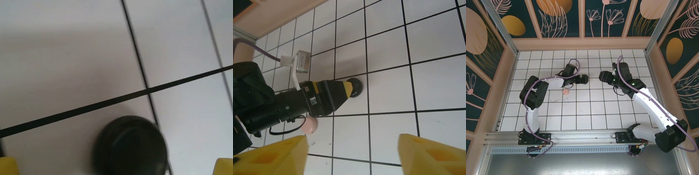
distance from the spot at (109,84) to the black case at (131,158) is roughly 4.9 cm
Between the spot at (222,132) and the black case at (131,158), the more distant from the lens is the spot at (222,132).
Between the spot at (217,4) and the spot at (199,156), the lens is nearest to the spot at (199,156).
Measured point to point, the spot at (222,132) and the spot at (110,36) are 13.7 cm apart.
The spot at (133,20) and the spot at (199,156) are 12.2 cm apart.
